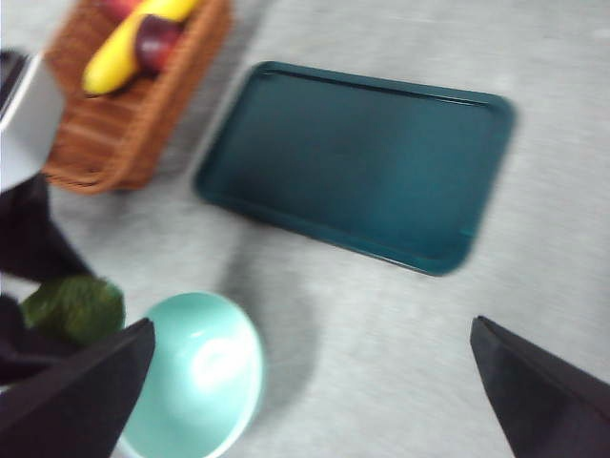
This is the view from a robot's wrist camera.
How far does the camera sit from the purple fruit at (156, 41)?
428 millimetres
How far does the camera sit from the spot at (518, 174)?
345 millimetres
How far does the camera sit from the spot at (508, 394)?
103 millimetres
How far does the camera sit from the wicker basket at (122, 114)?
488 millimetres
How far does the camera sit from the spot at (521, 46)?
384 millimetres
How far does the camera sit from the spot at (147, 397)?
338 millimetres
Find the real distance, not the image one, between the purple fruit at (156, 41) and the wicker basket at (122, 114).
102 millimetres
